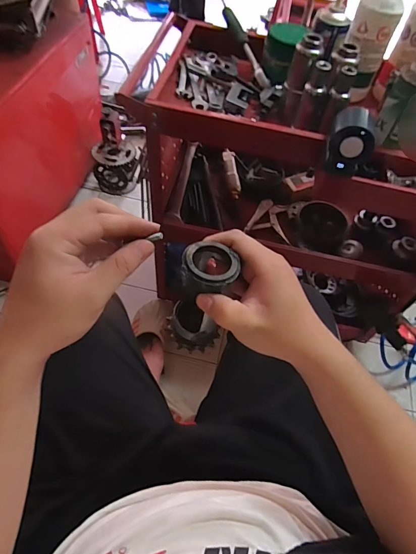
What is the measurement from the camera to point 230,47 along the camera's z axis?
34.55 inches

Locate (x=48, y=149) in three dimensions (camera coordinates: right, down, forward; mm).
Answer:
(-649, -518, 1479)

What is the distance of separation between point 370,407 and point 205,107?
62.9 cm

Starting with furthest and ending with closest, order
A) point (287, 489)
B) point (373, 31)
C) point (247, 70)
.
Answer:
point (247, 70)
point (373, 31)
point (287, 489)

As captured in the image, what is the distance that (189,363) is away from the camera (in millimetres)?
1088

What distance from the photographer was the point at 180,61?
2.639ft

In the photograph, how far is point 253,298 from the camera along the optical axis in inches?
12.38

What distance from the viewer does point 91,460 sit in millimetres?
425

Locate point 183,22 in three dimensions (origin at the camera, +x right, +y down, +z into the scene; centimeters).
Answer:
(-5.6, -58.8, 84.0)

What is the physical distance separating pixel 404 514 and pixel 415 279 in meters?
0.69

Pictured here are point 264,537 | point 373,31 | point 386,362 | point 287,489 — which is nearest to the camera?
point 264,537

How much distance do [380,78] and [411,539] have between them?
83.8 cm

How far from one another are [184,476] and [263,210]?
0.73 m

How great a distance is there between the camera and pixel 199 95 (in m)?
0.75

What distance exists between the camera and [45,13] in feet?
3.57

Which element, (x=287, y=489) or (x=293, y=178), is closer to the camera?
(x=287, y=489)

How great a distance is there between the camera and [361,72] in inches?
29.68

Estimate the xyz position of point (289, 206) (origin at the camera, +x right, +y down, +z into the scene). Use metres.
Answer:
(0.224, -0.195, 1.008)

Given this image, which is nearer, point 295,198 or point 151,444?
point 151,444

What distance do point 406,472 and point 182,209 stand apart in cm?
76.2

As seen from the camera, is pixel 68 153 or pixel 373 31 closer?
pixel 373 31

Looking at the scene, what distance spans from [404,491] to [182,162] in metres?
0.92

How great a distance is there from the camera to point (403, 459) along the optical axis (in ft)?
1.02
